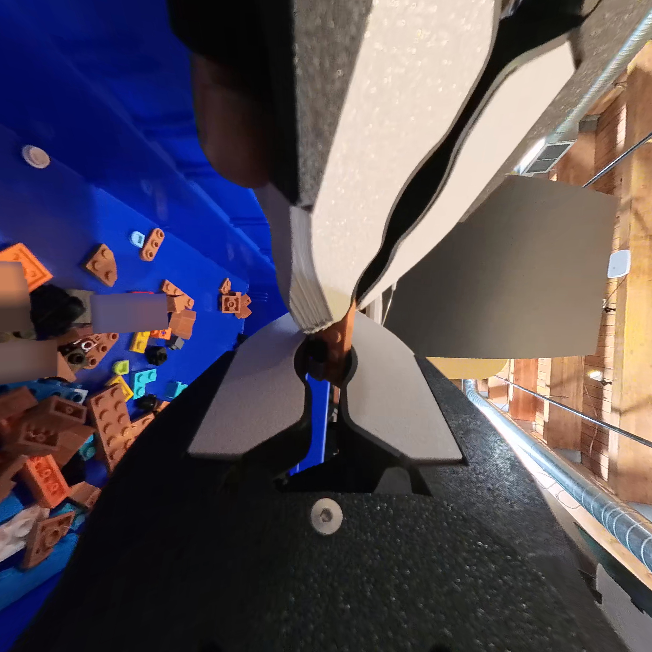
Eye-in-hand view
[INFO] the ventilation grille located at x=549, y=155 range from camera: 345.8 cm
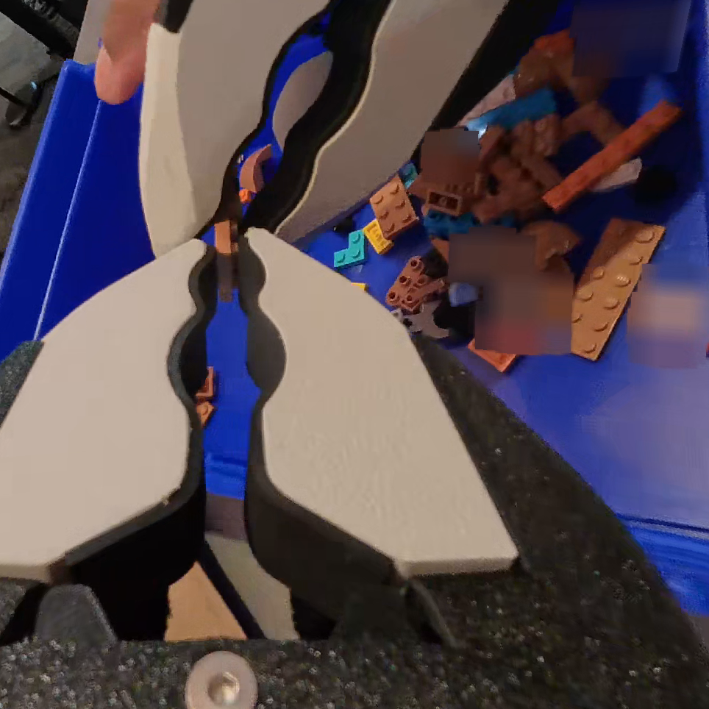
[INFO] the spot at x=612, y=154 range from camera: 22.0 cm
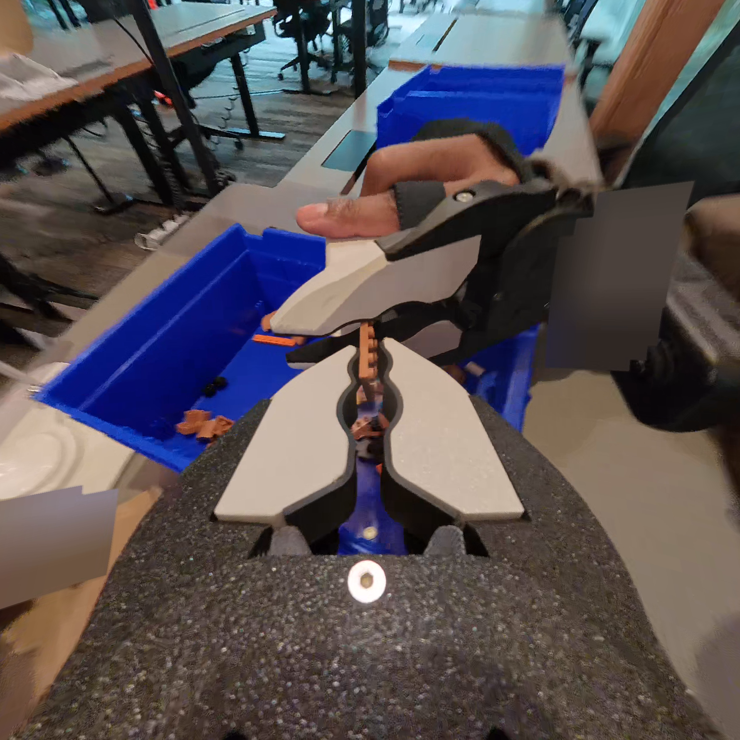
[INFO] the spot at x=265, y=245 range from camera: 29.8 cm
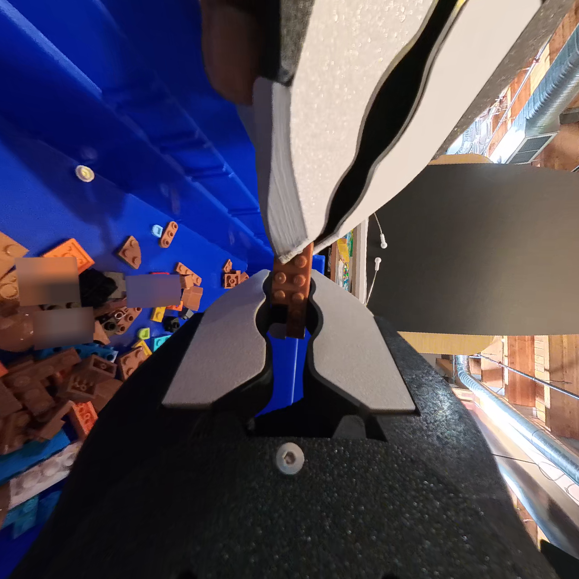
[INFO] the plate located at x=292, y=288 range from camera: 10.3 cm
